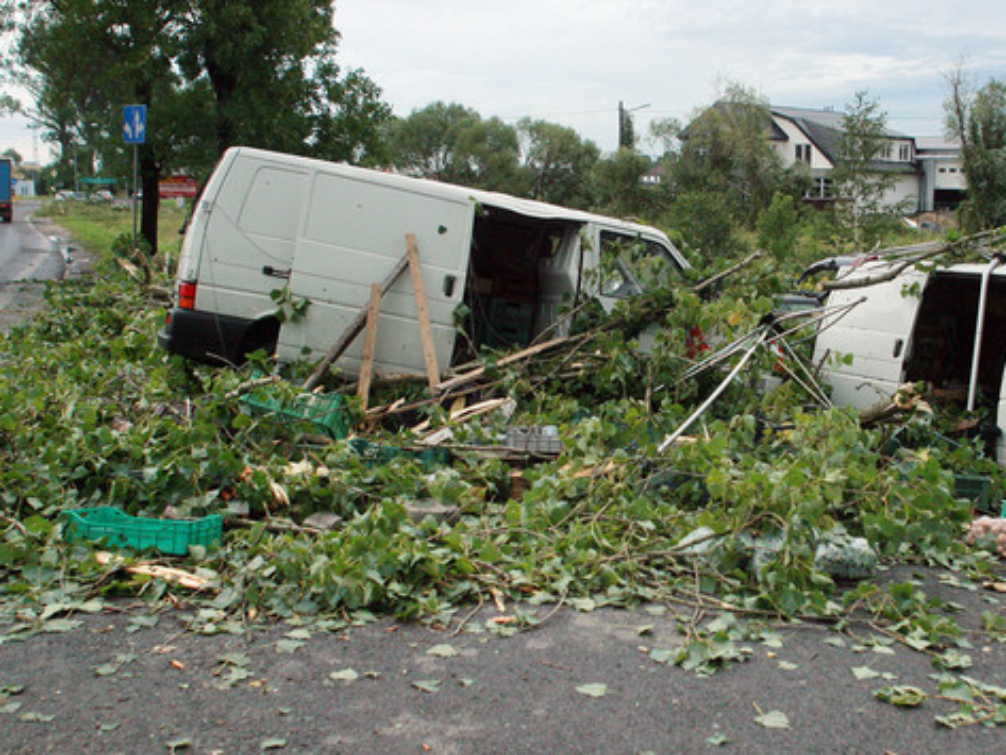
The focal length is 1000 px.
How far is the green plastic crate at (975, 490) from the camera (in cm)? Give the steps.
Edges: (954, 492), (993, 492)
Real size: about 29.3 cm
Size in the image = 993 - 954 = 39 px
Distance from the camera = focal length * real size / size in the image = 1000 * 29.3 / 39 = 751.3 cm
